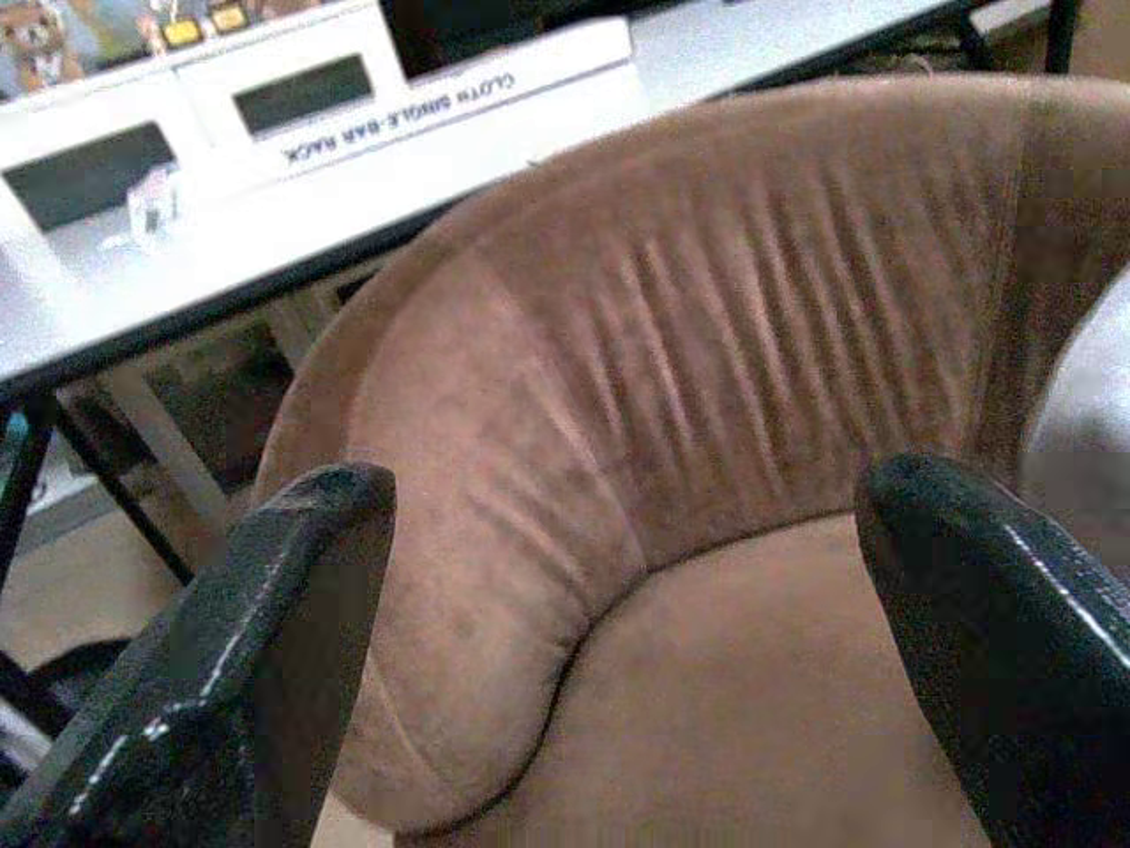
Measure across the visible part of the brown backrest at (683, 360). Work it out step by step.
Real size ≈ 39.8 cm
Edges: (558, 160), (785, 524)
Apparent size = √((785 - 558)² + (524 - 160)²) = 429 px
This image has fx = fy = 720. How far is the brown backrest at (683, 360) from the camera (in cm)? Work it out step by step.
Depth = focal length × real size / apparent size = 720 × 39.8 / 429 = 66.8 cm
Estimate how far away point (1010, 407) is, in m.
0.614
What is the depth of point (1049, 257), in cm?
56.9
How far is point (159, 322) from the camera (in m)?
0.613
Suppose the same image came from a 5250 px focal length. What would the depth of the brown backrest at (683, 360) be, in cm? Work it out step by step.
Depth = focal length × real size / apparent size = 5250 × 39.8 / 429 = 487.1 cm
